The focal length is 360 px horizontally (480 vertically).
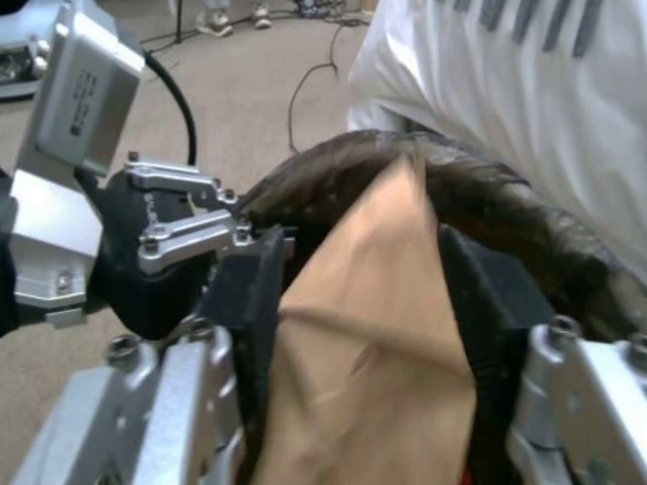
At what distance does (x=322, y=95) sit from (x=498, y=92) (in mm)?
974

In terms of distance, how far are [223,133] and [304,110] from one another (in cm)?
30.2

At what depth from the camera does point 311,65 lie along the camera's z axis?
165.5cm

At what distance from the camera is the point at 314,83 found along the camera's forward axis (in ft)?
4.99

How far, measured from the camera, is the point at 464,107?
2.084ft

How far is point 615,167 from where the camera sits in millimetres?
385

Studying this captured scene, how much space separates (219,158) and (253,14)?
110.4cm

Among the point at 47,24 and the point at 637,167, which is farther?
the point at 47,24

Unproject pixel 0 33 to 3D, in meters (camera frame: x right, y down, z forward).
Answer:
(-1.231, -0.599, 1.416)

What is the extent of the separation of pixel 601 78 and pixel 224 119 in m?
1.19

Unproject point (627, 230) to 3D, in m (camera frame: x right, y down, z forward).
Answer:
(0.332, -0.010, 0.384)

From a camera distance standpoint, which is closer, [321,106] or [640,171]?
[640,171]

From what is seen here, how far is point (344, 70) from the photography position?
1.59 meters

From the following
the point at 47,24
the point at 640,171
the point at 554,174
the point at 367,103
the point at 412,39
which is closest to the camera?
the point at 640,171

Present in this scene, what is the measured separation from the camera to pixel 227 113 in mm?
1376

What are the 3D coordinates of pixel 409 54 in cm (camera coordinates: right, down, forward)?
(18.0, -29.5, 75.9)

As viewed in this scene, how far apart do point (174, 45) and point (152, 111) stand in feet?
2.01

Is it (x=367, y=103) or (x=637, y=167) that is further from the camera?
(x=367, y=103)

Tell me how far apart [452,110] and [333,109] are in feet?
2.45

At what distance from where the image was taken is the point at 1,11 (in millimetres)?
1465

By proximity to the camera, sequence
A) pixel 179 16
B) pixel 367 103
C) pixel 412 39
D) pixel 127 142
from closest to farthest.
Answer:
pixel 412 39 → pixel 367 103 → pixel 127 142 → pixel 179 16

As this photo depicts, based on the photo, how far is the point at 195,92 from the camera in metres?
1.51

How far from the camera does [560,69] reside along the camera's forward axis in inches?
17.28
